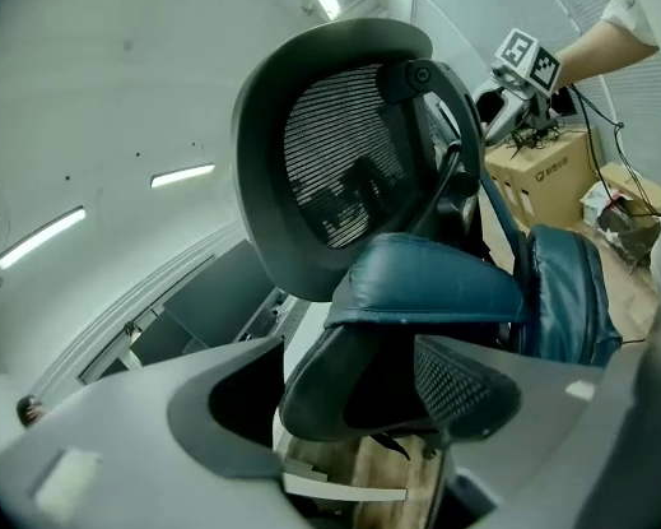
When you look at this picture and think about how far things are from the camera, which would you say is nearer, the spot at pixel [229, 89] or the spot at pixel [180, 312]? the spot at pixel [180, 312]
What's nearer the camera in this picture, the spot at pixel [212, 207] or the spot at pixel [264, 314]? the spot at pixel [264, 314]
Hey, which is nearer the camera, the spot at pixel [208, 330] or the spot at pixel [499, 157]? the spot at pixel [208, 330]
How far from the camera would you say the spot at pixel [493, 159] is? 1016 mm
